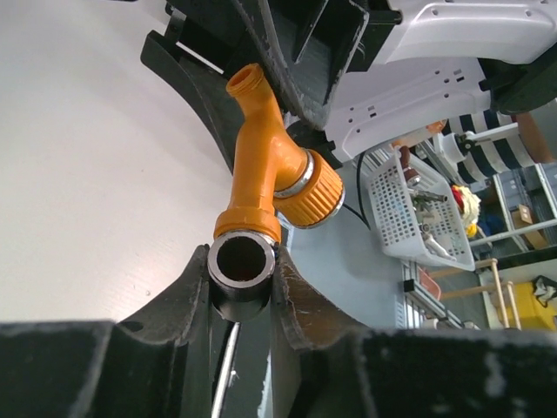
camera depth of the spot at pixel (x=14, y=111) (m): 0.365
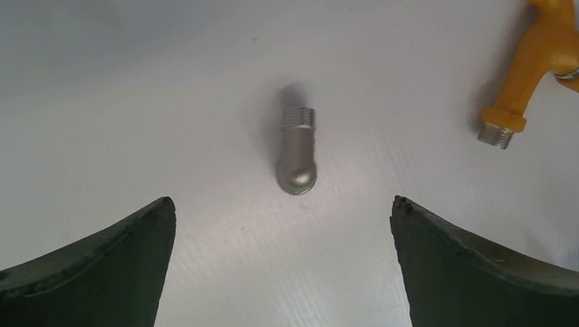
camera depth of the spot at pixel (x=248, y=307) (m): 0.267
